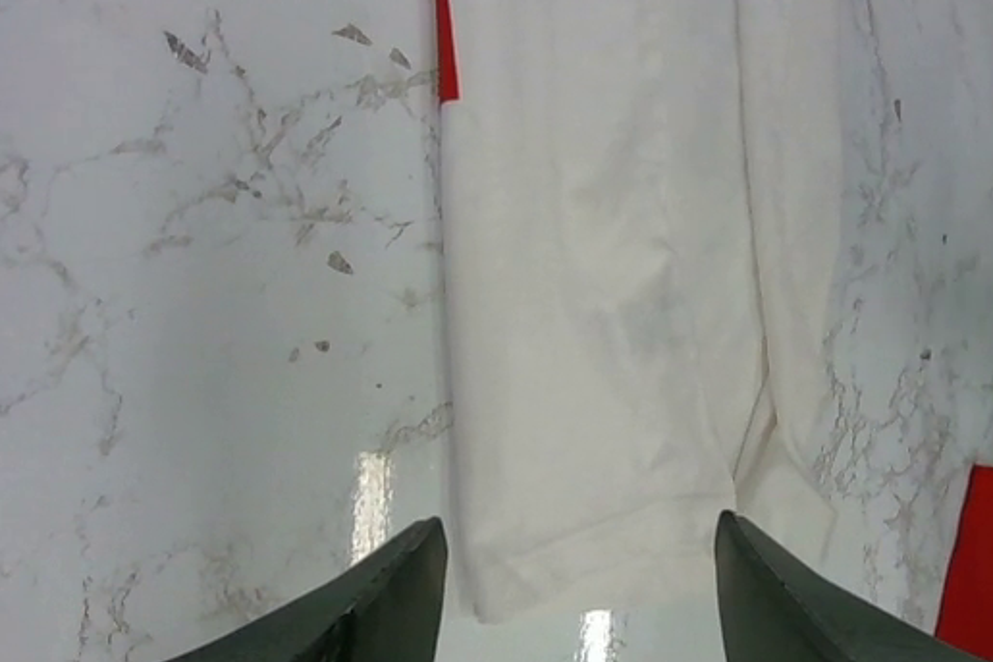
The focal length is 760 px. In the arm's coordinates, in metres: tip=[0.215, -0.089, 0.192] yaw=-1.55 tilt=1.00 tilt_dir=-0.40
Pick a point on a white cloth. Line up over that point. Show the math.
White cloth: at (641, 232)
Going straight down, the gripper lands at: (334, 486)
Offset right in the image ≈ 0.150 m
Offset up in the image ≈ 0.124 m
Image right, in the arm's axes = (cos(yaw), sin(yaw)) = (cos(-1.55), sin(-1.55)) = (0.021, -1.000)
Image up, in the arm's axes = (-sin(yaw), cos(yaw)) = (1.000, 0.021)
Move = offset right × image right + offset up × image up = 0.150 × (0.021, -1.000) + 0.124 × (1.000, 0.021) = (0.127, -0.147) m
Goal = tip + move = (0.215, -0.089) + (0.127, -0.147) = (0.342, -0.236) m
Distance to move = √(0.127² + (-0.147)²) = 0.194 m
Lined up before moving (within 0.02 m)? 0.194 ≥ 0.02, so no
